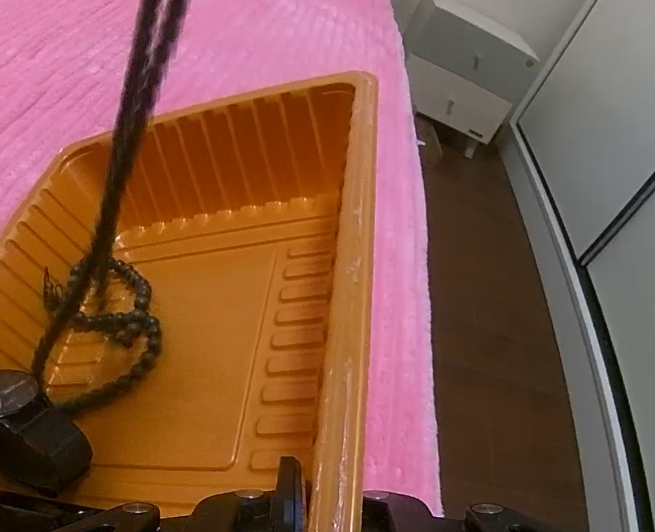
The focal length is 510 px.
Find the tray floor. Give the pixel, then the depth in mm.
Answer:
(121, 312), 259 mm

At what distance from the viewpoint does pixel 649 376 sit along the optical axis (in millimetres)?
1009

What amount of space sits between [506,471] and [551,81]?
151.2 centimetres

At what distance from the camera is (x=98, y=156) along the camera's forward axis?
0.303m

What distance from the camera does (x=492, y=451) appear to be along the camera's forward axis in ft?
3.317

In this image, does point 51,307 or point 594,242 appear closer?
point 51,307

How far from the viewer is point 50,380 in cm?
24.0

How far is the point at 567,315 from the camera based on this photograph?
1.331 metres

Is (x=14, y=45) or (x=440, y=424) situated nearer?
(x=14, y=45)

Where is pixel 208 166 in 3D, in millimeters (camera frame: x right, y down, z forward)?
(-70, -61, 298)

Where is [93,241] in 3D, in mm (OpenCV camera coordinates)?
(-137, -18, 280)

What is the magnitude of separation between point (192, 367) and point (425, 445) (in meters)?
0.157

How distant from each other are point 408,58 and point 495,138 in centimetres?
62.4

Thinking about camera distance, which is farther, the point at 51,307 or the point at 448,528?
the point at 51,307

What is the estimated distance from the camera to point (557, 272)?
4.695 ft

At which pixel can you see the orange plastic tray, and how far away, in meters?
[199, 202], 0.309 meters

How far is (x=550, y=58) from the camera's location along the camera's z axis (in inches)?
70.72

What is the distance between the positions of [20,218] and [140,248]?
79 millimetres

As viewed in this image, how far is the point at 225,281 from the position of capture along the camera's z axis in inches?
10.65

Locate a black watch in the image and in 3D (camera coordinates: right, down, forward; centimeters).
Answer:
(20, 430), at (-13.1, 6.6, 18.2)

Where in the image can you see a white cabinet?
(468, 72)
